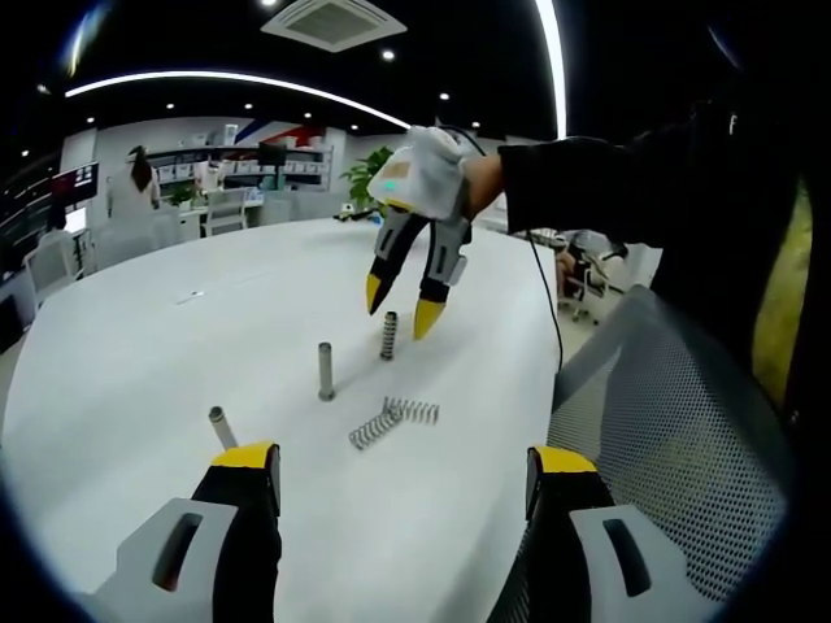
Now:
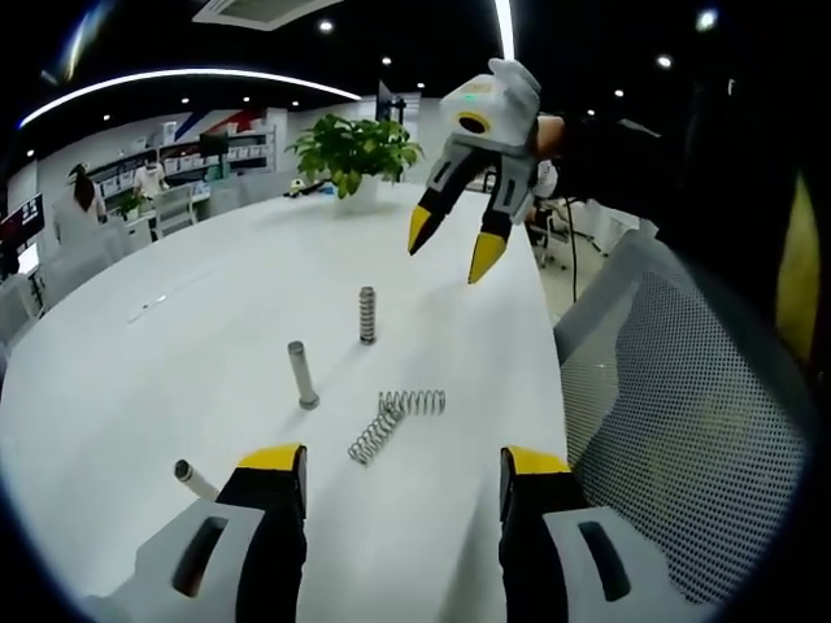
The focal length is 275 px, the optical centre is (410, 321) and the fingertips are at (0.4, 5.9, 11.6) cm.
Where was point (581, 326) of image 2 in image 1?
[582, 370]
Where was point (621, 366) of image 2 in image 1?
[607, 405]
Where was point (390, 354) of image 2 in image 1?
[403, 371]
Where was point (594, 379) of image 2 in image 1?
[583, 417]
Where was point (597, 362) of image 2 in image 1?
[590, 403]
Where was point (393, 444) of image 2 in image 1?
[389, 439]
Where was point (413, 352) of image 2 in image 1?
[423, 372]
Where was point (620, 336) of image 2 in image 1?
[609, 379]
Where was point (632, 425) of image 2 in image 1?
[611, 457]
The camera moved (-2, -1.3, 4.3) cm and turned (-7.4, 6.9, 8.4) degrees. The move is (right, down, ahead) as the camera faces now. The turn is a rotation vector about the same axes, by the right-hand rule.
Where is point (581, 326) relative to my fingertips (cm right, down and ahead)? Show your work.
Match in image 1: (582, 370)
Lens distortion: too large to triangulate
Estimated depth ≈ 28.5 cm
Right of the camera ≈ 20.6 cm
Down from the camera ≈ 0.6 cm
From the fingertips = (right, down, depth) − fingertips = (20.6, 0.6, 28.5) − (0.4, 5.9, 11.6) = (20.2, -5.3, 16.9) cm
Between the fingers? no
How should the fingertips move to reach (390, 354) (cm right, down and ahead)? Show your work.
Match in image 1: (403, 371)
Lens distortion: small
With the camera's turn undone = (403, 371) rotated by (7.4, -6.9, -8.4) degrees = (375, 338)
Parallax in y = 338 − 354 = -16 px
Pixels from centre = 338 − 321 = 17 px
Depth = (focal length × move down − pixels from centre × move ahead) ÷ parallax = (275 × (-1.3) − 17 × 4.3) ÷ (-16) = (-357.5 − 73.1) ÷ (-16) = -430.6 ÷ (-16) = 26.9 cm
Right of the camera = (x − centre x) × depth ÷ focal length = (390 − 410) × 26.9 ÷ 275 = -2.0 cm
Down from the camera = (y − centre y) × depth ÷ focal length = (354 − 321) × 26.9 ÷ 275 = 3.2 cm
From the fingertips = (right, down, depth) − fingertips = (-2.0, 3.2, 26.9) − (0.4, 5.9, 11.6) = (-2.4, -2.7, 15.3) cm
Between the fingers? no
